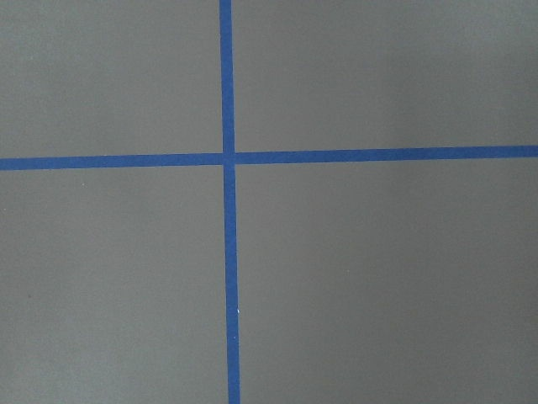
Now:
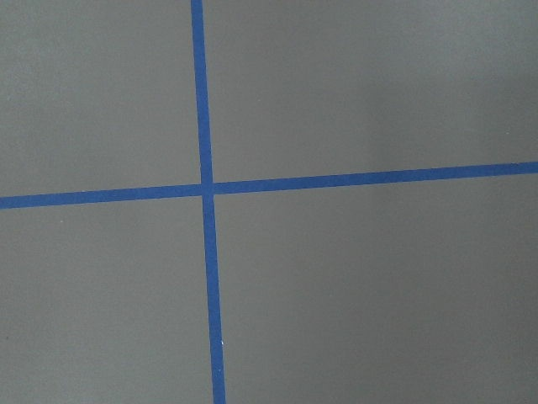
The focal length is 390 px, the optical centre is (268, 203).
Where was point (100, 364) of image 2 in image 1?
[119, 325]
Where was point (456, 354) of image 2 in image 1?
[468, 333]
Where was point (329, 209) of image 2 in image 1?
[351, 184]
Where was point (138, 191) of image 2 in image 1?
[159, 157]
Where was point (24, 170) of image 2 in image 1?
[47, 131]
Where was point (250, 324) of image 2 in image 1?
[266, 293]
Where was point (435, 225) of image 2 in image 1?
[457, 204]
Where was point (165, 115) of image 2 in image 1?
[188, 81]
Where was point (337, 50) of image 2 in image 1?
[368, 19]
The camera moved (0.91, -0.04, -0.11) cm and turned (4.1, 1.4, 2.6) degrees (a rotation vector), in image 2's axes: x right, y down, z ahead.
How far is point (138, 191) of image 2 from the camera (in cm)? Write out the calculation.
In image 1: (159, 157)
Lens distortion: small
Without the rotation = (159, 157) rotated by (-4.1, -1.4, -2.6) degrees = (148, 190)
Disparity in x = 148 − 138 = 10 px
Pixels from centre = 148 − 268 = -120 px
Depth = (focal length × move right − pixels from centre × move ahead) / disparity = (390 × 0.91 − (-120) × (-0.11)) / 10 = (354.9 − 13.2) / 10 = 341.7 / 10 = 34.2 cm
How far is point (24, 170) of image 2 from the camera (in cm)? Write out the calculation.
In image 1: (47, 131)
Lens distortion: small
Without the rotation = (47, 131) rotated by (-4.1, -1.4, -2.6) degrees = (34, 169)
Disparity in x = 34 − 24 = 10 px
Pixels from centre = 34 − 268 = -234 px
Depth = (focal length × move right − pixels from centre × move ahead) / disparity = (390 × 0.91 − (-234) × (-0.11)) / 10 = (354.9 − 25.74) / 10 = 329.16 / 10 = 32.9 cm
